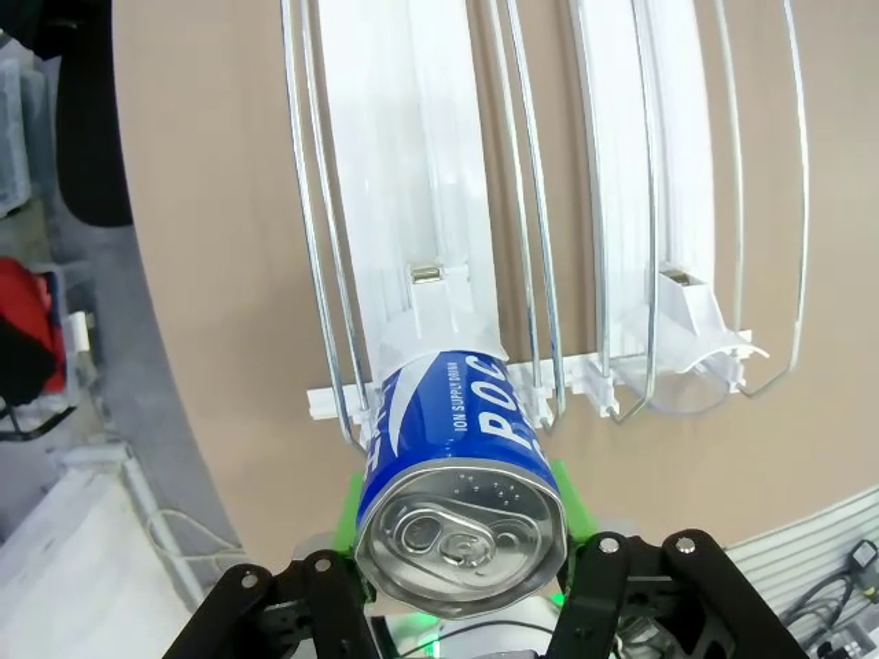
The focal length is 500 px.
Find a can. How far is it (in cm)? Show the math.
Position in the image: (462, 534)
Edges: (359, 511), (544, 458)
Span in pixels = sqrt((544 - 359)**2 + (511 - 458)**2) = 192 px
True span ~ 4.5 cm
Distance from the camera = focal length * true span / span in pixels = 500 * 4.5 / 192 = 11.7 cm
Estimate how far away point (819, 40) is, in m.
0.188
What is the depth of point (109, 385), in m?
1.188
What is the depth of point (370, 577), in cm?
11.1
